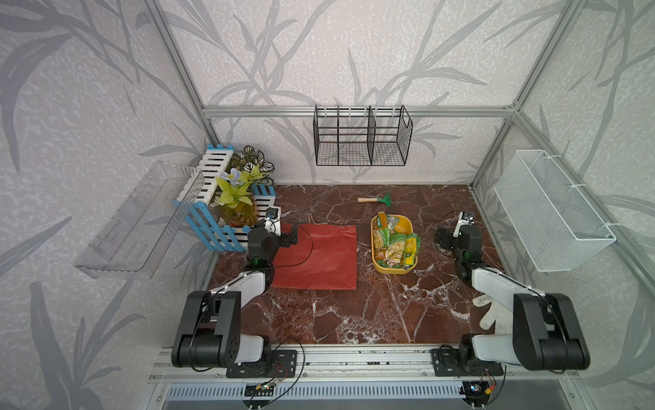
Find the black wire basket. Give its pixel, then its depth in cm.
(343, 135), 106.3 cm
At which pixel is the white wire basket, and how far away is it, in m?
(564, 233), 0.630 m
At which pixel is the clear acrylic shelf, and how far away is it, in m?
(129, 246), 0.652 m
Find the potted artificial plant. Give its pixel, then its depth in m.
(238, 199), 0.850 m
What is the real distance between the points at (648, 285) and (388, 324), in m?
0.62
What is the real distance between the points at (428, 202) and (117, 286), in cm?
112.6
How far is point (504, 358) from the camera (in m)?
0.54
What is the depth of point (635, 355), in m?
0.59
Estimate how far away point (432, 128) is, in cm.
105.4
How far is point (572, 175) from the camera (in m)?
0.73
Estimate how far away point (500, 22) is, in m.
0.77
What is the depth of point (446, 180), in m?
1.28
